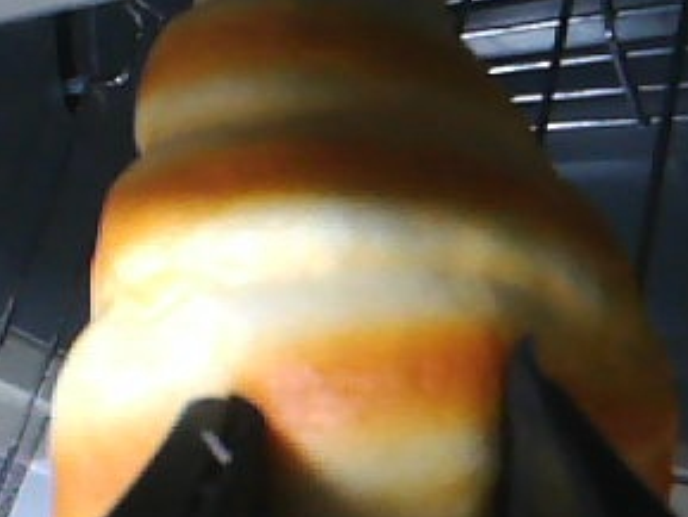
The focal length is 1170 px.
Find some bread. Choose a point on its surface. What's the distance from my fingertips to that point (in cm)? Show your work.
Where the fingertips would meet: pixel (384, 482), depth: about 11.7 cm
Bread: pixel (339, 234), depth: about 10.4 cm
Ahead = object depth - fingertip depth = 10.4 - 11.7 = -1.3 cm
Right of the fingertips: about -0.4 cm
Down from the fingertips: about -2.5 cm
Straight-line distance = sqrt(ahead^2 + right^2 + down^2) = sqrt((-1.3)^2 + (-0.4)^2 + (-2.5)^2) = 2.8 cm
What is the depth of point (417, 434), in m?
0.099
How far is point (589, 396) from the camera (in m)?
0.114
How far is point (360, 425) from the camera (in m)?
0.098
